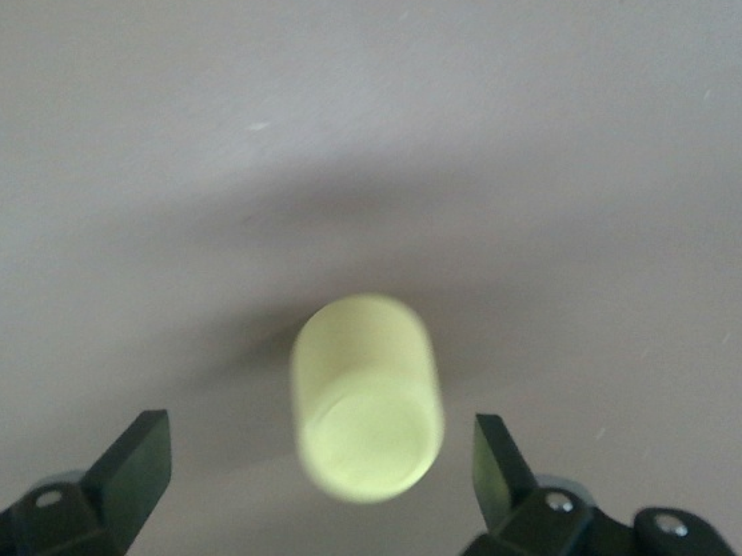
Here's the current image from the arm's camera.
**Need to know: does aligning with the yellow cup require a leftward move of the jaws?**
No

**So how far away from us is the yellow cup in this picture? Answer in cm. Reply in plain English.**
20.2 cm or so.

